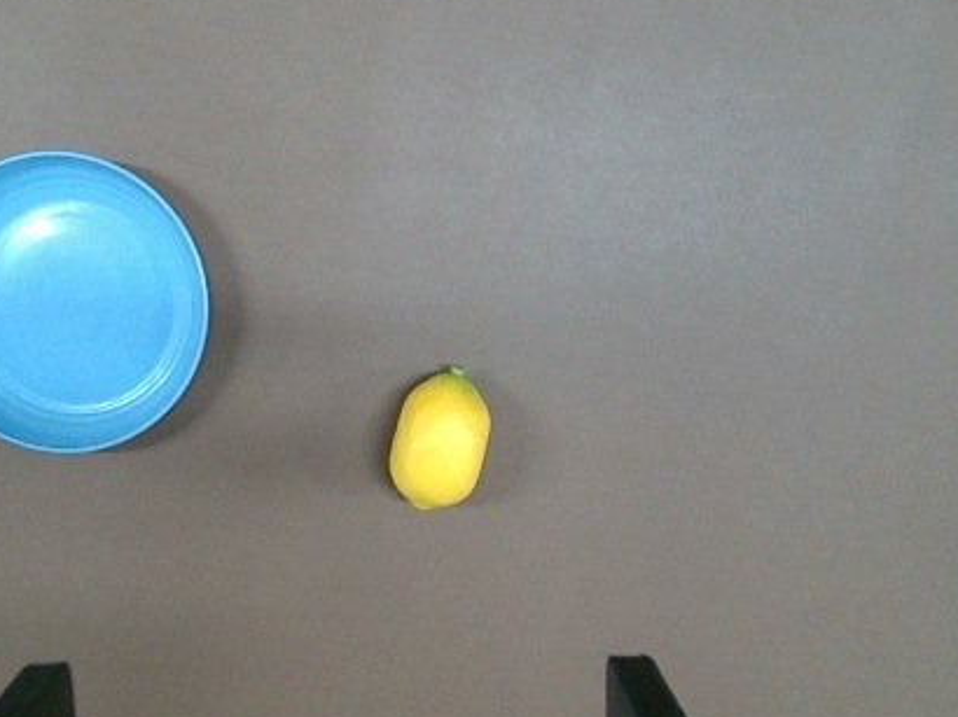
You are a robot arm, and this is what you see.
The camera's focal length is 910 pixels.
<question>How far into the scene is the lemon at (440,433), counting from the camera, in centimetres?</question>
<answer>Approximately 55.3cm.</answer>
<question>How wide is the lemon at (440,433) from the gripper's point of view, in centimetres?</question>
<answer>Approximately 5.5cm.</answer>
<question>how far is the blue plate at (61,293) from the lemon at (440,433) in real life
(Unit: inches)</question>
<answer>Approximately 10.9in.</answer>
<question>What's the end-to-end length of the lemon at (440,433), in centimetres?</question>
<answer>Approximately 9.1cm.</answer>
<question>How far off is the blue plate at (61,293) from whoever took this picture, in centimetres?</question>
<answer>Approximately 61.4cm.</answer>
